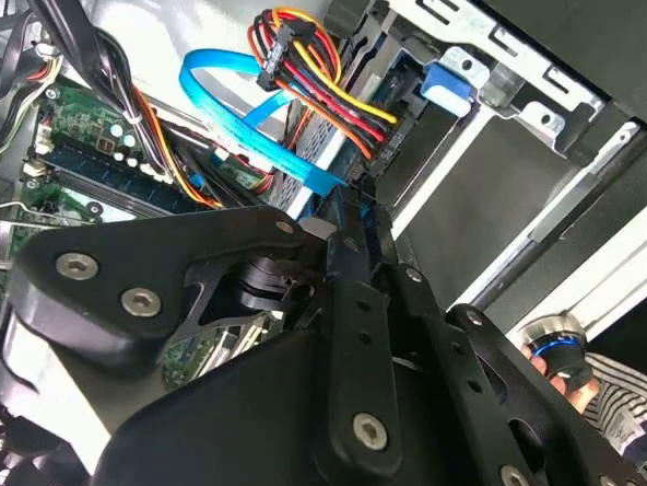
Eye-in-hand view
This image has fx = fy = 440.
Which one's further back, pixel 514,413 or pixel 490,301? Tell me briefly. Probably pixel 490,301.
